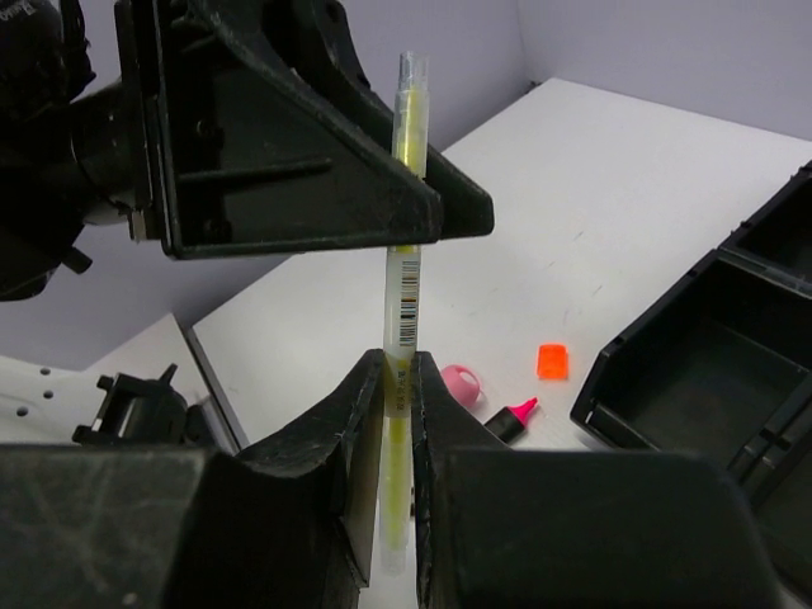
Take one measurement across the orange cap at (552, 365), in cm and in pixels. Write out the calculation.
Actual size ≈ 3.3 cm
Edges: (552, 344), (552, 378)
Apparent size = 378 - 344 = 34 px
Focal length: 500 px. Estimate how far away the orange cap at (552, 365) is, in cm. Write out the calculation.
Distance from the camera = focal length × actual size / apparent size = 500 × 3.3 / 34 = 48.5 cm
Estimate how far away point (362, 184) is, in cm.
13.5
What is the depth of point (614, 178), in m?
0.62
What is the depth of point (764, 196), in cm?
53.3
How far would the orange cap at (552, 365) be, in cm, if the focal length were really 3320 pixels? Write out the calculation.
Distance from the camera = focal length × actual size / apparent size = 3320 × 3.3 / 34 = 322.2 cm
